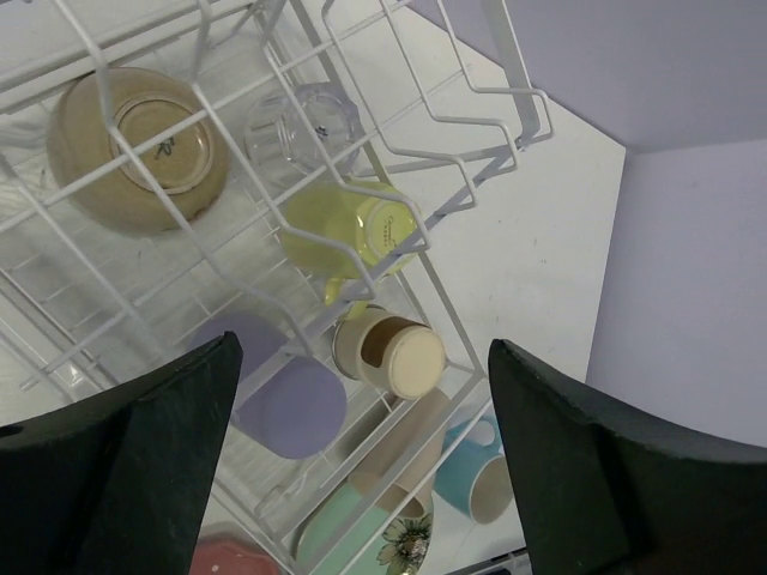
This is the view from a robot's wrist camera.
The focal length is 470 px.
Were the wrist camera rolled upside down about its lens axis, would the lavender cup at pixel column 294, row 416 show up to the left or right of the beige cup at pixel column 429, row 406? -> right
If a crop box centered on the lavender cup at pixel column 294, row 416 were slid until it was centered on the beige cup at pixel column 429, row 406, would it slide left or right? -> right
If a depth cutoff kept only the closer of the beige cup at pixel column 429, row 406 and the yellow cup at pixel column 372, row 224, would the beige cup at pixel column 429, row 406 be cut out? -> yes
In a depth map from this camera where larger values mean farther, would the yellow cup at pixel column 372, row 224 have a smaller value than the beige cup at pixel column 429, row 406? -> yes
